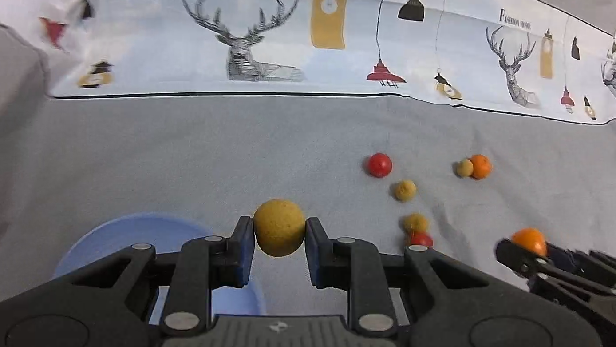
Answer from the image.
Query: To touch the plastic-wrapped orange @ (528,237), would the camera have to travel farther than the yellow fruit @ (279,220) is from it?
Result: yes
Query: Scanning sideways across the image, starting from which edge, left or right, would the plastic-wrapped orange @ (528,237) turn up later?
Result: left
Query: Rebuilding this photo as paper cutout layers, should the plastic-wrapped orange @ (528,237) be placed behind the yellow fruit @ (279,220)?
Result: yes
Query: If someone looked at this image through the back of the sheet, on which side of the yellow fruit @ (279,220) would they see the plastic-wrapped orange @ (528,237), right or left?
Result: left
Query: Sweeping sideways from the photo's centre, which direction gets you to the blue plate @ (166,232) before you hit the edge, left or right?
Result: left
